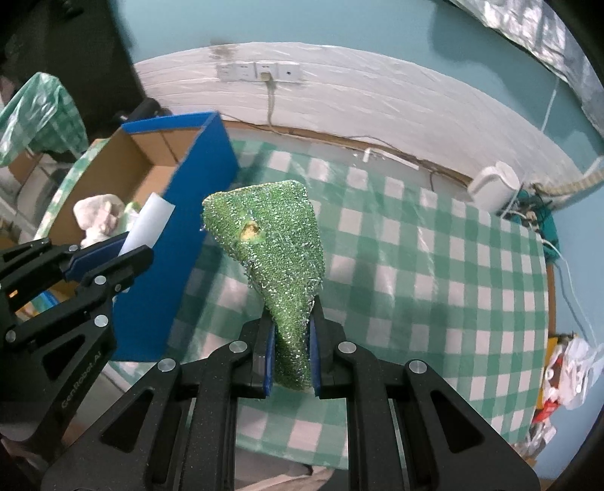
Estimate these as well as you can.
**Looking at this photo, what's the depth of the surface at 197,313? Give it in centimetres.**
Estimated at 24.9 cm.

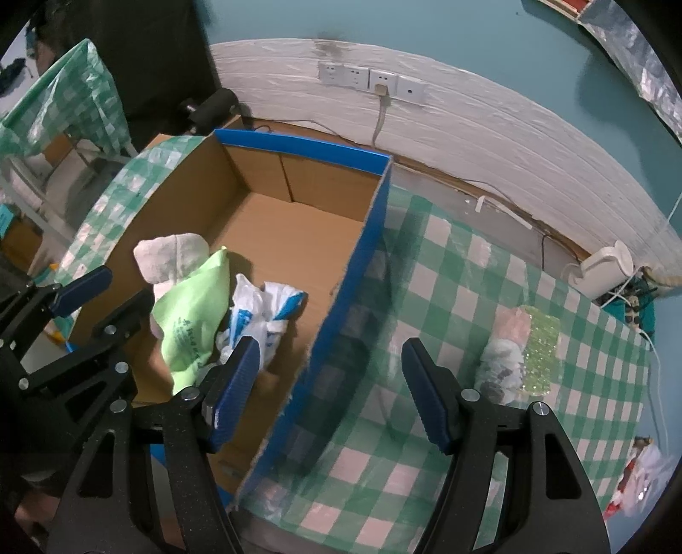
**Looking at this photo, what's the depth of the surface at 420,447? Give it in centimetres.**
Estimated at 21.6 cm.

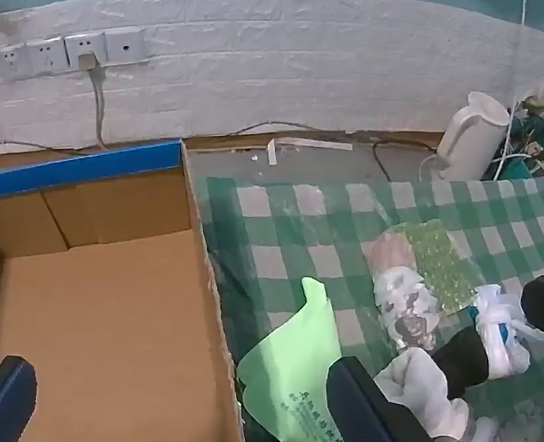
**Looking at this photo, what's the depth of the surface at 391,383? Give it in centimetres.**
Estimated at 29.5 cm.

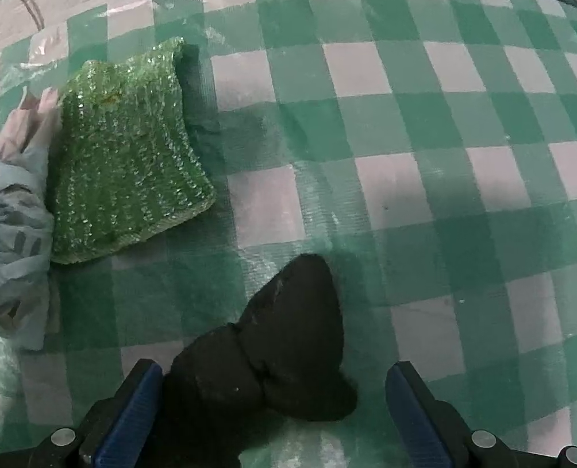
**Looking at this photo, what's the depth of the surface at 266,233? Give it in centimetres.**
Estimated at 15.0 cm.

